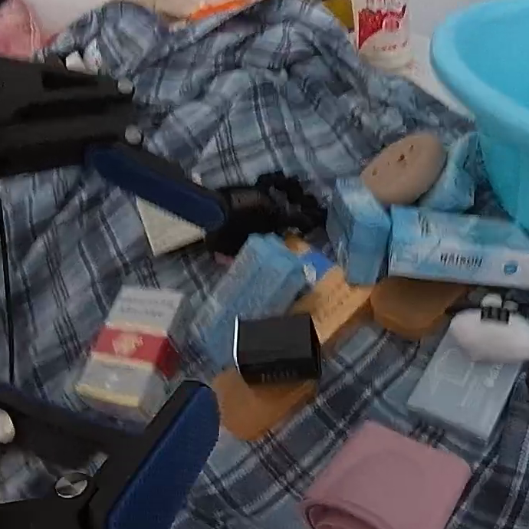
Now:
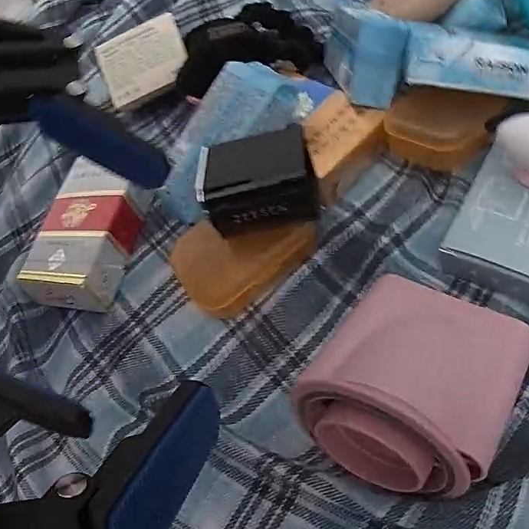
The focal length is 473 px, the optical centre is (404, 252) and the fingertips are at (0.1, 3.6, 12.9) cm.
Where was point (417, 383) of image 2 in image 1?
[383, 499]
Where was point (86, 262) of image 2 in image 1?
[137, 387]
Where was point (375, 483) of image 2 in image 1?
out of view
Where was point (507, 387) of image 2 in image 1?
[447, 503]
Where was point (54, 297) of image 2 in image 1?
[108, 409]
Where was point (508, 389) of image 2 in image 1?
[448, 504]
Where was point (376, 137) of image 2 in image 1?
[364, 309]
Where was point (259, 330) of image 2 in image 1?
[274, 451]
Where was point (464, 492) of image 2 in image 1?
out of view
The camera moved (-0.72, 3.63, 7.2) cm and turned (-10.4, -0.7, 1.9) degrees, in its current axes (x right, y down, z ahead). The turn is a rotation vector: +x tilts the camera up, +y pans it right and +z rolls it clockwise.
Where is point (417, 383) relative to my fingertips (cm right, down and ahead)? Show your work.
In image 1: (383, 499)
Lens distortion: significant, but it mostly cancels in the depth
Corrected for the turn = (383, 499) rotated by (10.4, 0.7, -1.9) degrees = (396, 399)
Parallax in x = 396 − 417 = -21 px
Pixels from centre = 396 − 404 = -8 px
Depth = (focal length × move right − pixels from centre × move ahead) ÷ parallax = (473 × (-0.72) − (-8) × 7.2) ÷ (-21) = (-340.56 − (-57.6)) ÷ (-21) = -282.96 ÷ (-21) = 13.5 cm
Right of the camera = (x − centre x) × depth ÷ focal length = (417 − 404) × 13.5 ÷ 473 = 0.4 cm
Down from the camera = (y − centre y) × depth ÷ focal length = (383 − 252) × 13.5 ÷ 473 = 3.7 cm
Offset = (right, down, depth) − fingertips = (0.4, 3.7, 13.5) − (0.1, 3.6, 12.9) = (0.3, 0.1, 0.6) cm
Between the fingers? maybe
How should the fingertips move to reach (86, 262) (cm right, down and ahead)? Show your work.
In image 1: (137, 387)
Lens distortion: too large to triangulate
Depth ≈ 18.0 cm
Right of the camera ≈ -14.6 cm
Down from the camera ≈ 0.5 cm
Offset = (right, down, depth) − fingertips = (-14.6, 0.5, 18.0) − (0.1, 3.6, 12.9) = (-14.7, -3.1, 5.1) cm
Between the fingers? no
